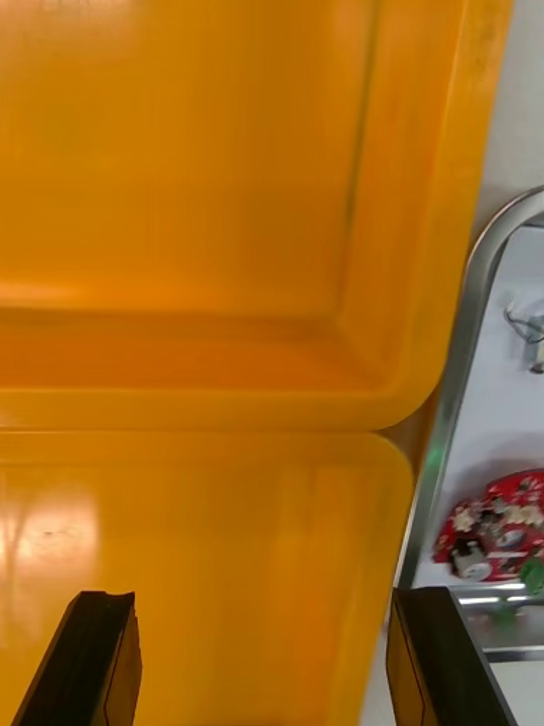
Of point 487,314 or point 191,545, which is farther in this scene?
point 191,545

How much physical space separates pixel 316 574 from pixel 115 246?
0.603 feet

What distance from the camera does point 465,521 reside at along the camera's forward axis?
0.955ft

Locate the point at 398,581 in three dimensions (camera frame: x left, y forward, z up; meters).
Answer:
(-0.063, 0.285, -0.109)

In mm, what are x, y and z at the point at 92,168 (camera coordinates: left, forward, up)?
(69, 215, 75)

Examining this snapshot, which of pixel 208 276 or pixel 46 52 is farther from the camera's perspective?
pixel 208 276

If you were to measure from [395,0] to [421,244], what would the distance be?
0.097 m

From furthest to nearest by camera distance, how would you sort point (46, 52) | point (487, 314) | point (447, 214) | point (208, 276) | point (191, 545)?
point (191, 545) → point (487, 314) → point (208, 276) → point (46, 52) → point (447, 214)

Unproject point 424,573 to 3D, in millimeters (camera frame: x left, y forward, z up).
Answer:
(-86, 320, -118)

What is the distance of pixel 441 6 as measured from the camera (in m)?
0.164

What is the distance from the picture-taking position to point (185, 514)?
284 mm

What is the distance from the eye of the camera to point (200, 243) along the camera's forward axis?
0.233 metres

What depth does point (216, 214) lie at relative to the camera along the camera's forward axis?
0.229m

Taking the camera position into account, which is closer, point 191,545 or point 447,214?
point 447,214

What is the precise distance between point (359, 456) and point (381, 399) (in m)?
0.024

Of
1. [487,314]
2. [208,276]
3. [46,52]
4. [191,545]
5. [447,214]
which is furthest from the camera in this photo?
[191,545]

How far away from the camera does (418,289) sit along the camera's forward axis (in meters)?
0.184

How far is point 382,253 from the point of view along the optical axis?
0.684 feet

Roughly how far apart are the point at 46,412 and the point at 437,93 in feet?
0.518

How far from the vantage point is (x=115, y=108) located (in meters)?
0.208

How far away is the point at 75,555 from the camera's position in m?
0.284

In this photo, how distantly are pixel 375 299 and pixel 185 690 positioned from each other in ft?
0.861

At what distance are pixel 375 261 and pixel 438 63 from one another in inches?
2.84
